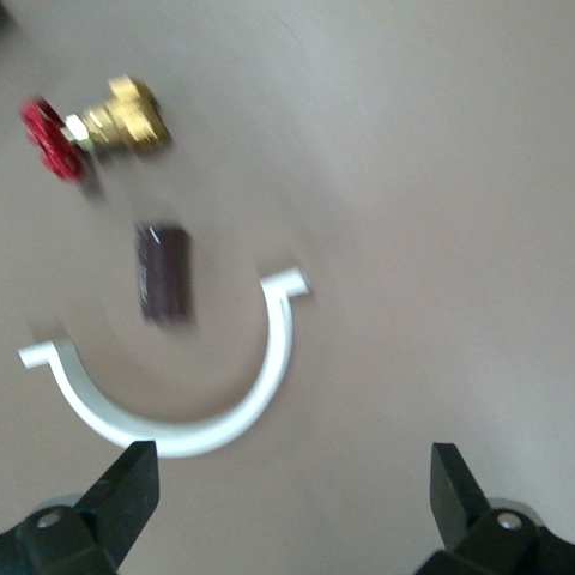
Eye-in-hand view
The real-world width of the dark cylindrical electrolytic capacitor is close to 3.4 cm.
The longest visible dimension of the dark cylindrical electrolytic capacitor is 6.4 cm.
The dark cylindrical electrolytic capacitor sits 29.3 cm from the camera.
